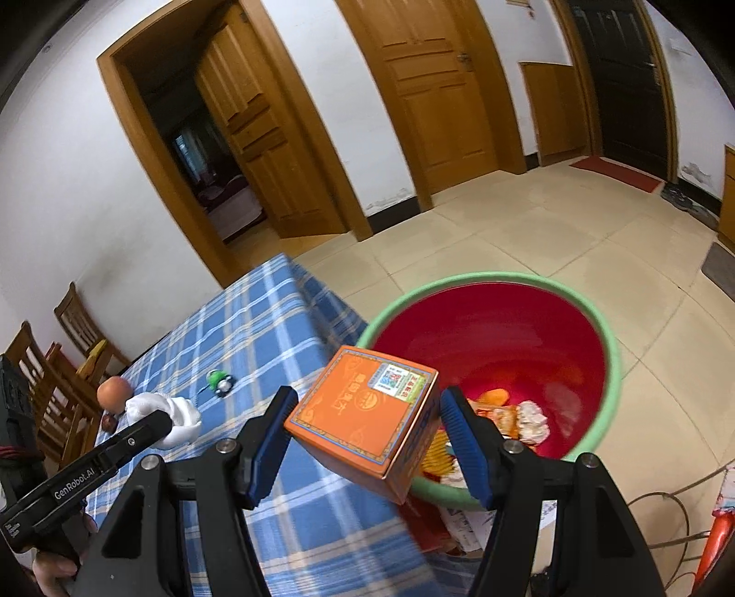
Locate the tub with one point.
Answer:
(611, 368)

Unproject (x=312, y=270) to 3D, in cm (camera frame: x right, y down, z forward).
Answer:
(-34.3, -29.4, 168.1)

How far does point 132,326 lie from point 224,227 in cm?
193.2

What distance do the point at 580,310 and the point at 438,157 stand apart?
189.3 cm

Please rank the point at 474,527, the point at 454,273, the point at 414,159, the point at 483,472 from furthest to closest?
the point at 414,159 → the point at 454,273 → the point at 474,527 → the point at 483,472

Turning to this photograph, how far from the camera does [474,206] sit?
154.7 centimetres

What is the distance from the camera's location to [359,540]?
0.140m

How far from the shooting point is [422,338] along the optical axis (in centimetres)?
33.3

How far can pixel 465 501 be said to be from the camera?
0.150 m

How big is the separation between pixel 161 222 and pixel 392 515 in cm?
174.4

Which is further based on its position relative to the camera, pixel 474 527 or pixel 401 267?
pixel 401 267

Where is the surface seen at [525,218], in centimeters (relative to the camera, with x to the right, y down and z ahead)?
(84.3, -54.0, 128.3)

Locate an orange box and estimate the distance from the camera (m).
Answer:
[363,409], 0.093 m

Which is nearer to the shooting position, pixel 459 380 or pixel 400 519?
pixel 400 519

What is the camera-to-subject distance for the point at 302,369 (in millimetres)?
267

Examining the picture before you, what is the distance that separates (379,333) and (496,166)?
2.240m

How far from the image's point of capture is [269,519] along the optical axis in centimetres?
16.5

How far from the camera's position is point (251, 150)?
66.64 inches

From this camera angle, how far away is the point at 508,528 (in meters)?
0.044
